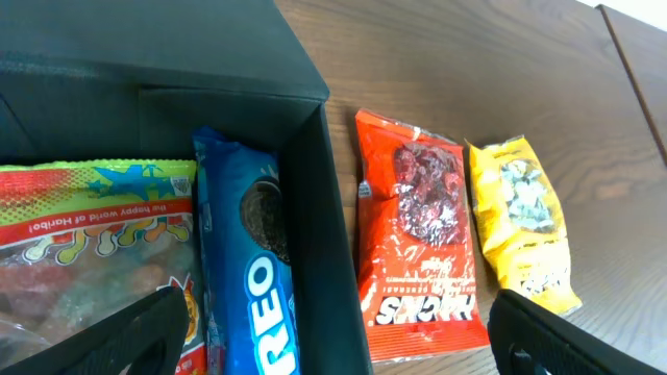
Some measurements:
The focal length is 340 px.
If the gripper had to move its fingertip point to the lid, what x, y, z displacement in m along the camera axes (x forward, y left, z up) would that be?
(0.060, 0.051, 0.101)

